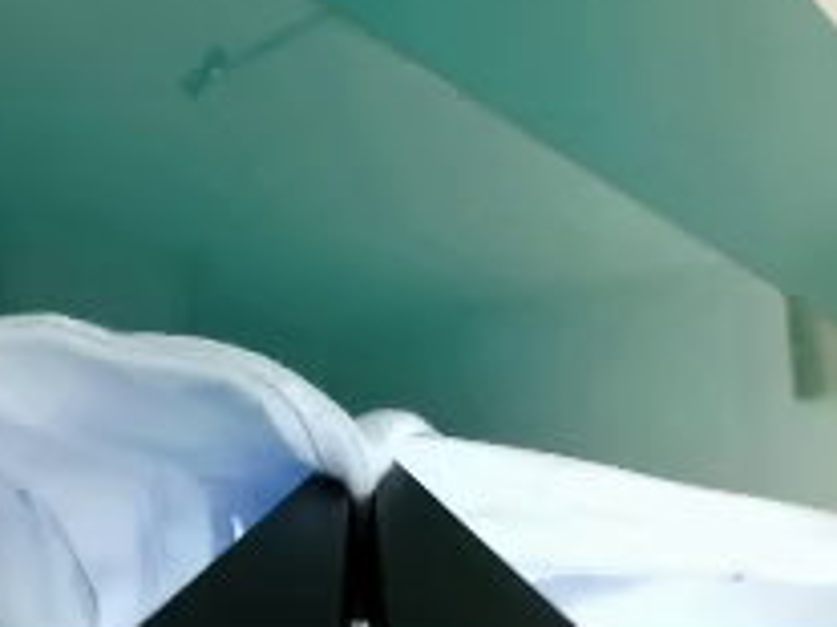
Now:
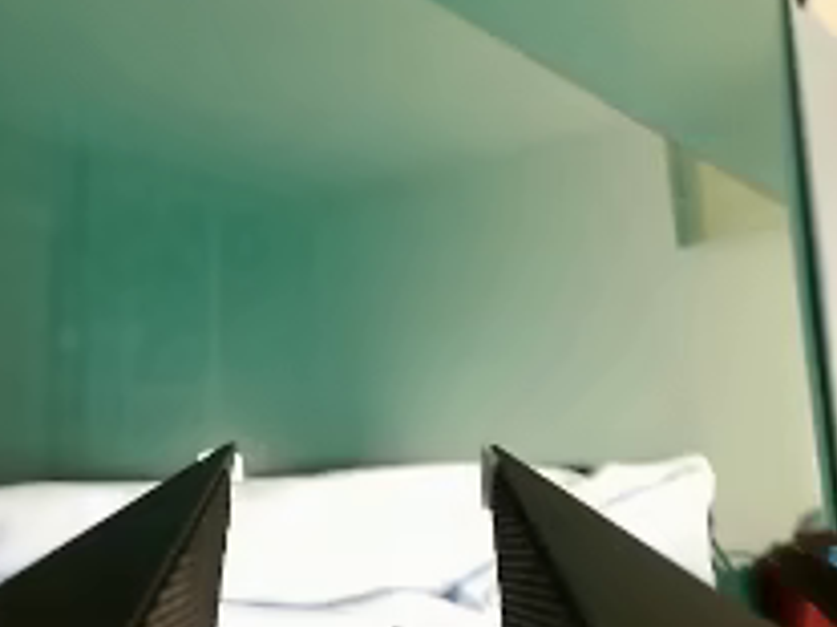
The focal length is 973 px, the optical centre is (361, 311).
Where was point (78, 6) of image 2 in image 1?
[268, 186]
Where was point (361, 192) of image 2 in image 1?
[511, 367]
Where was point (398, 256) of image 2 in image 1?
[542, 433]
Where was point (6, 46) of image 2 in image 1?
[202, 224]
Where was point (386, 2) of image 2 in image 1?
[544, 180]
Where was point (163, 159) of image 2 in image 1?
[331, 332]
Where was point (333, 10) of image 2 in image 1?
[495, 188]
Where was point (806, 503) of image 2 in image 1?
out of view
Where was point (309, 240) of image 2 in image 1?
[459, 414]
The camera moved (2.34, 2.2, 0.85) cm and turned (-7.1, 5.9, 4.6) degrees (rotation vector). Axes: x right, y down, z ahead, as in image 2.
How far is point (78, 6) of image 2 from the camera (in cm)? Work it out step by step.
Match in image 1: (268, 186)
Lens distortion: small
Corrected for the turn = (268, 186) rotated by (7.1, -5.9, -4.6) degrees = (147, 70)
Parallax in x = 147 - 78 = 69 px
Pixels from centre = 147 - 361 = -214 px
Depth = (focal length * move right - pixels from centre * move ahead) / parallax = (973 * 2.34 - (-214) * 0.85) / 69 = (2276.82 - (-181.9)) / 69 = 2458.72 / 69 = 35.6 cm
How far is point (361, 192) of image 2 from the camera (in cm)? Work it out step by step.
Match in image 1: (511, 367)
Lens distortion: small
Corrected for the turn = (511, 367) rotated by (7.1, -5.9, -4.6) degrees = (409, 238)
Parallax in x = 409 - 361 = 48 px
Pixels from centre = 409 - 361 = 48 px
Depth = (focal length * move right - pixels from centre * move ahead) / parallax = (973 * 2.34 - 48 * 0.85) / 48 = (2276.82 - 40.8) / 48 = 2236.02 / 48 = 46.6 cm
